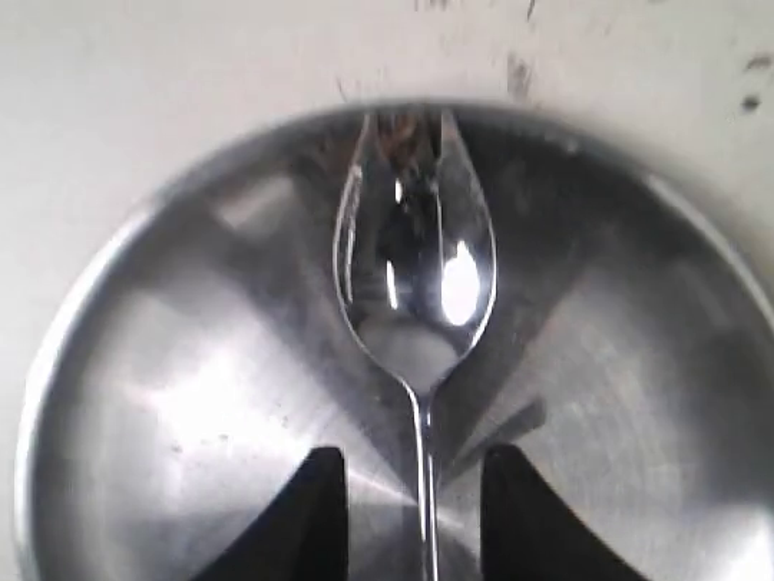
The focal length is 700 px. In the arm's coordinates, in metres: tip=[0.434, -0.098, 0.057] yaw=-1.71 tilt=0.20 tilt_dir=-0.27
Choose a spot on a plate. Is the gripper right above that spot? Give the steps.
Plate: at (635, 373)
Going straight down, the gripper lands at: (403, 392)
Offset right in the image ≈ 0.061 m
Offset up in the image ≈ 0.005 m
Image right, in the arm's axes = (cos(yaw), sin(yaw)) = (cos(-1.71), sin(-1.71)) = (-0.139, -0.990)
Image up, in the arm's axes = (-sin(yaw), cos(yaw)) = (0.990, -0.139)
Move = offset right · image right + offset up · image up = 0.061 · (-0.139, -0.990) + 0.005 · (0.990, -0.139) = (-0.004, -0.061) m
Goal = tip + move = (0.434, -0.098) + (-0.004, -0.061) = (0.430, -0.159) m
Distance to move = √((-0.004)² + (-0.061)²) = 0.061 m
Lined up (within 0.02 m)? 0.061 ≥ 0.02, so no
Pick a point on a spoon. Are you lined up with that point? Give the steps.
Spoon: at (414, 286)
Going straight down, the gripper lands at: (403, 392)
Offset right in the image ≈ 0.002 m
Offset up in the image ≈ 0.030 m
Image right, in the arm's axes = (cos(yaw), sin(yaw)) = (cos(-1.71), sin(-1.71)) = (-0.139, -0.990)
Image up, in the arm's axes = (-sin(yaw), cos(yaw)) = (0.990, -0.139)
Move = offset right · image right + offset up · image up = 0.002 · (-0.139, -0.990) + 0.030 · (0.990, -0.139) = (0.029, -0.006) m
Goal = tip + move = (0.434, -0.098) + (0.029, -0.006) = (0.463, -0.104) m
Distance to move = √(0.029² + (-0.006)²) = 0.030 m
Lined up (within 0.02 m)? 0.030 ≥ 0.02, so no
